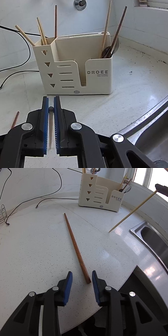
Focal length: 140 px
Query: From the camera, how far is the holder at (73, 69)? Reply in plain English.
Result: The depth of the holder at (73, 69) is 365 millimeters.
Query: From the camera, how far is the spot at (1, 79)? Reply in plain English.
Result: The depth of the spot at (1, 79) is 553 millimeters.
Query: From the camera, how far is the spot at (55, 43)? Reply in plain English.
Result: The depth of the spot at (55, 43) is 369 millimeters.
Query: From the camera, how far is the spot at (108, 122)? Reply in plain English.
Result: The depth of the spot at (108, 122) is 324 millimeters.
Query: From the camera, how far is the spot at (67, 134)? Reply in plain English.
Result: The depth of the spot at (67, 134) is 81 millimeters.
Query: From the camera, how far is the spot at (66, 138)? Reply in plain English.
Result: The depth of the spot at (66, 138) is 78 millimeters.
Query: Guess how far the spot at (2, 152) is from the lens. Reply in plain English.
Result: In this image, the depth of the spot at (2, 152) is roughly 53 millimeters.
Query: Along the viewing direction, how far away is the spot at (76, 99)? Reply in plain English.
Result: In camera coordinates, the spot at (76, 99) has a depth of 405 millimeters.
